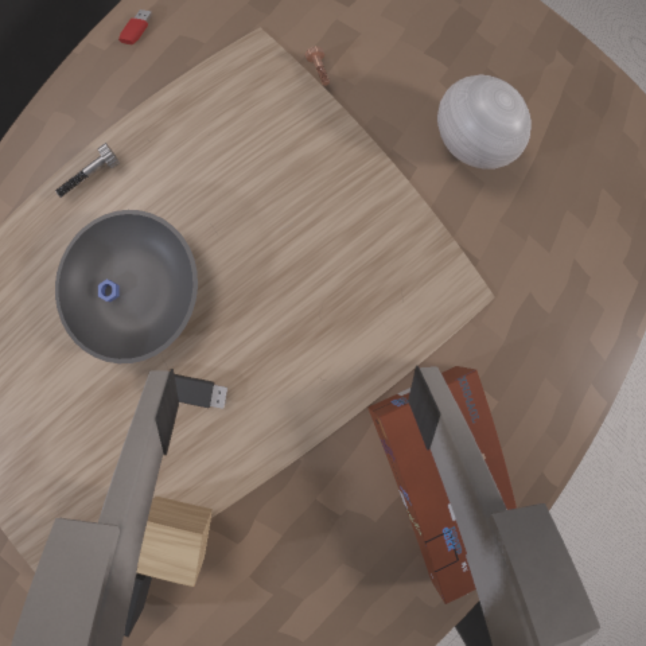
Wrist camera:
Q1. Vertical offset of the ball near <483, 121> w.r.t. gripper axis, gripper frame.
A. 10.2 centimeters down
B. 10.2 centimeters up
A1. B

Q2. How much higher or lower than the tool line is pixel <365, 191>, as seen by the wrist camera?
A. 4.3 centimeters down
B. 4.3 centimeters up
A2. B

Q3. How far forward, along the gripper's axis, is the plug near <199, 392> from the tips of the jaws?
A. 7.9 centimeters
B. 11.6 centimeters
A3. A

Q4. How far to go forward till I'm level with the bolt near <90, 170>?
A. 15.8 centimeters
B. 9.6 centimeters
A4. A

Q5. Is the nut near <102, 291> found on the right side of the jaws from the camera's view?
A. No
B. Yes
A5. A

Q6. What advance is still needed to bring the fingertips level with the nut near <102, 291>?
A. 30.8 centimeters
B. 19.0 centimeters
C. 11.7 centimeters
D. 7.2 centimeters
A6. C

